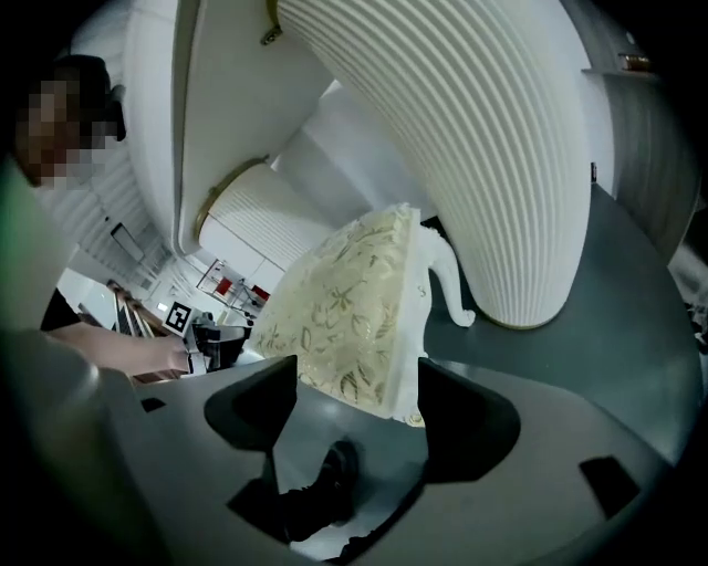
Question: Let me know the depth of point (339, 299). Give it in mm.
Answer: That's 177 millimeters.

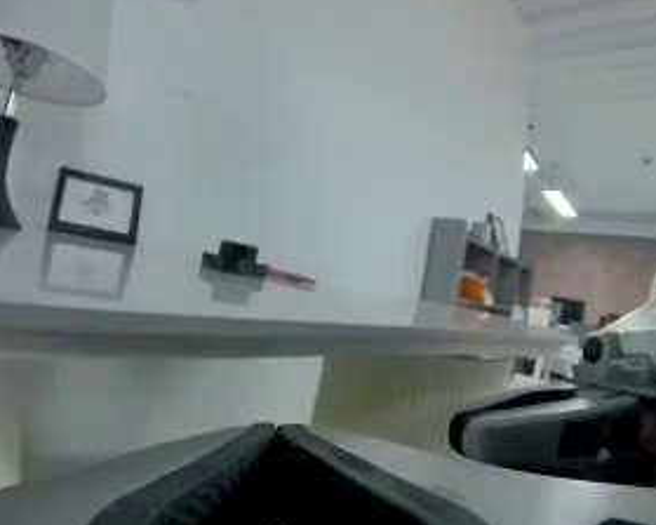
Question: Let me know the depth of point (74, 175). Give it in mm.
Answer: That's 490 millimeters.

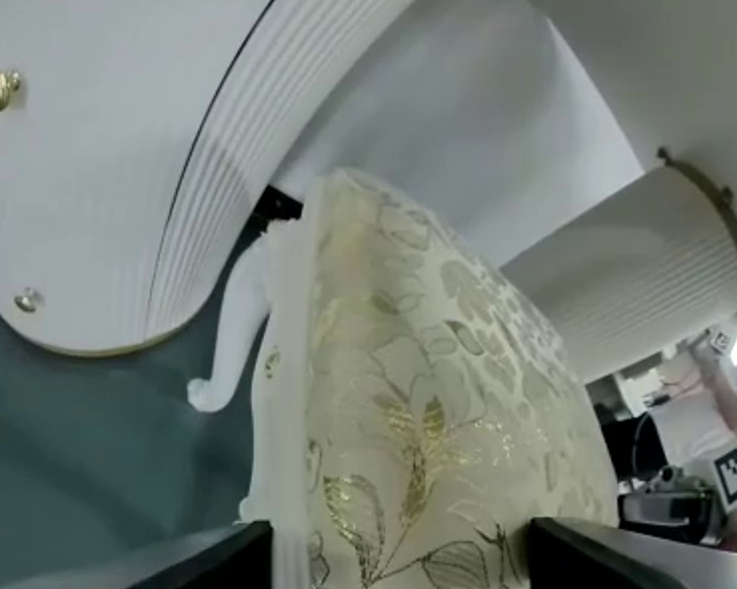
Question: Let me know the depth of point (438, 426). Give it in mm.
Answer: That's 93 millimeters.

